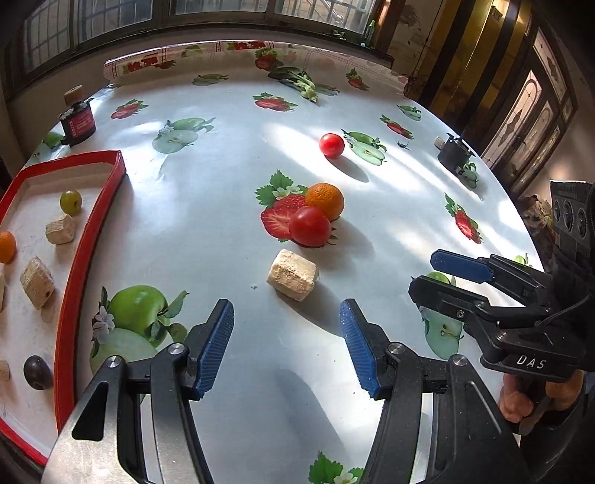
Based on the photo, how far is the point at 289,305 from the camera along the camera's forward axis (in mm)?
160

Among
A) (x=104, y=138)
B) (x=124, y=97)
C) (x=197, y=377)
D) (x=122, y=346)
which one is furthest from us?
(x=124, y=97)

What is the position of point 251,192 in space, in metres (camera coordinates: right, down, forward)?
(-0.033, -0.049, 0.213)

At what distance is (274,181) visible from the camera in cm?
22.7

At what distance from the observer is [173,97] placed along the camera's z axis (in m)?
0.321

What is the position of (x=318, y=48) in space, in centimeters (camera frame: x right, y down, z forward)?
(8.7, -51.7, 43.9)

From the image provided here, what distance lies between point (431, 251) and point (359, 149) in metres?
0.176

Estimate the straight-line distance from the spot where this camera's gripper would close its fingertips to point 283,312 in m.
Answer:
0.029

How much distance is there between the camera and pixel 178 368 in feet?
0.218

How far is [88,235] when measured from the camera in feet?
0.421

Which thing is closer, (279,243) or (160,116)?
(279,243)

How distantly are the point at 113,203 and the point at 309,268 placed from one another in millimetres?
197

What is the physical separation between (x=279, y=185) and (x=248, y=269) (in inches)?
3.87

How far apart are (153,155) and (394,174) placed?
31.5 cm

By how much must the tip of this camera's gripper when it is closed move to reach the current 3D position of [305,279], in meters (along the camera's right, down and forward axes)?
(0.013, -0.012, 0.012)

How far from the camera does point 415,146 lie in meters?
0.370

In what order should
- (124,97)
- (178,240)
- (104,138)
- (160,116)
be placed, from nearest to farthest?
1. (178,240)
2. (104,138)
3. (160,116)
4. (124,97)

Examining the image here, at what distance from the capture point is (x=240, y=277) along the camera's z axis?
165 mm

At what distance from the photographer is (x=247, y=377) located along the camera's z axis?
0.127 meters

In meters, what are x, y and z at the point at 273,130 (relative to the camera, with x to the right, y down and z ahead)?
(-0.017, -0.157, 0.288)

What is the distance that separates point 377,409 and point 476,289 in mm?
191

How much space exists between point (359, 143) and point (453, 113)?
1.290 m

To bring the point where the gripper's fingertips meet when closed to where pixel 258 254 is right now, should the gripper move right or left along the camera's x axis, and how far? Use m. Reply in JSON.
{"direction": "left", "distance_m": 0.021}

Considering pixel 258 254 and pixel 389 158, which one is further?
pixel 389 158

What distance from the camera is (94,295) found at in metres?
0.129

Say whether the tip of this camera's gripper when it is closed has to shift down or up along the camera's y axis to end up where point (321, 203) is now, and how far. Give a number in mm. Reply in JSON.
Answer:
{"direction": "up", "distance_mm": 69}
